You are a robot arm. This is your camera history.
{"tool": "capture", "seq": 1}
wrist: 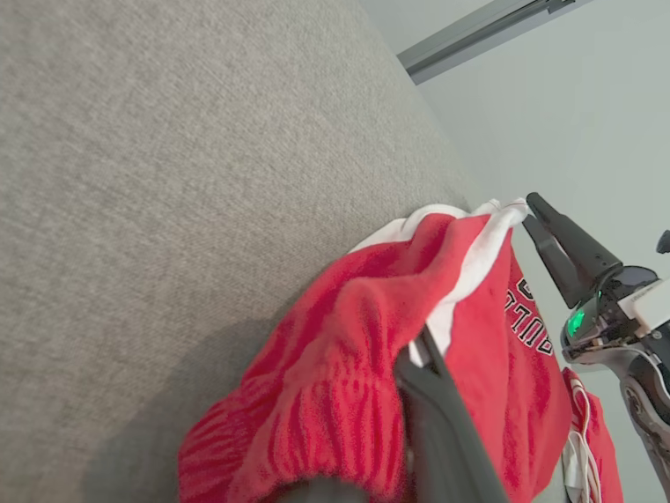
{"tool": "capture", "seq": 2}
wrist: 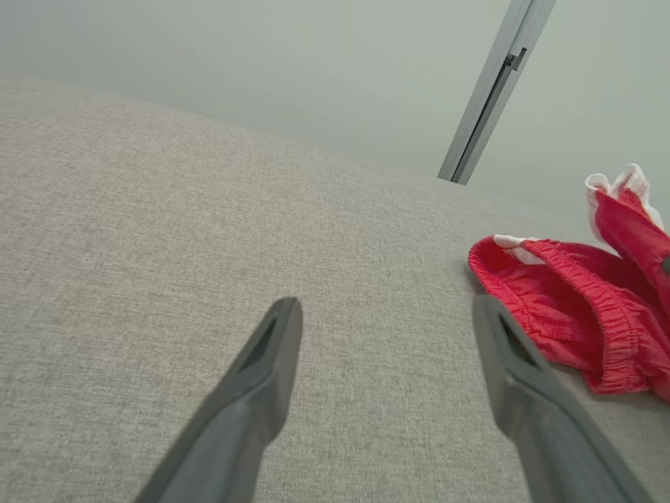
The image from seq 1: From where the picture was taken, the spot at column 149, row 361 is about 3.9 in away.
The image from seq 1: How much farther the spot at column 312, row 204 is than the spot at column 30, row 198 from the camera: 2.4 in.
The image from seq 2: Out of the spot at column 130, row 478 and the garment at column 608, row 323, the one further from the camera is the garment at column 608, row 323.
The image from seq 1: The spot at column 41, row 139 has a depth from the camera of 3.6 in.
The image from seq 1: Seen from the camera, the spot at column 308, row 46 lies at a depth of 6.6 in.
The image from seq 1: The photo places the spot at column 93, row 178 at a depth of 3.8 in.
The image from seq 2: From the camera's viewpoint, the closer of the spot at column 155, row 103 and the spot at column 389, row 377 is the spot at column 389, row 377.
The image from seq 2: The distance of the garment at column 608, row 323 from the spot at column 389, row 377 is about 4.6 in.
